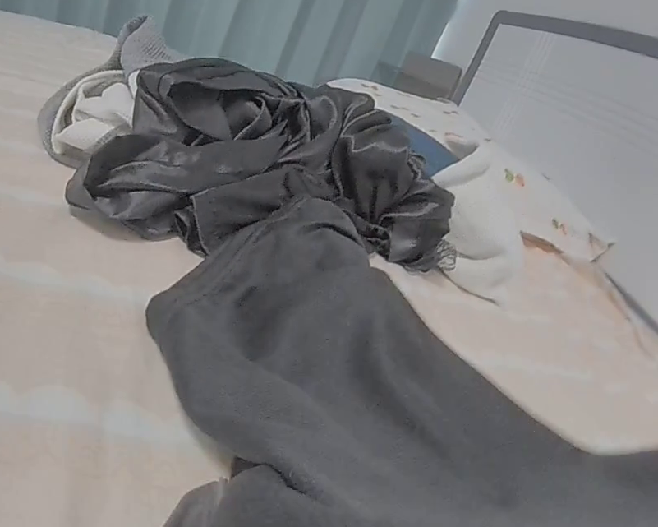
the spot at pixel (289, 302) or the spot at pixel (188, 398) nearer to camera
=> spot at pixel (188, 398)
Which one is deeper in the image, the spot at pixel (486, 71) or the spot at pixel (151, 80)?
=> spot at pixel (486, 71)
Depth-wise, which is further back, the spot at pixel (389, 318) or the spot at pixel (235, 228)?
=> spot at pixel (235, 228)
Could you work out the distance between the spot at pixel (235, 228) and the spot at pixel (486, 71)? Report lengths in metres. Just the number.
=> 1.138
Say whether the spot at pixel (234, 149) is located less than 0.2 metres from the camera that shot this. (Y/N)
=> N
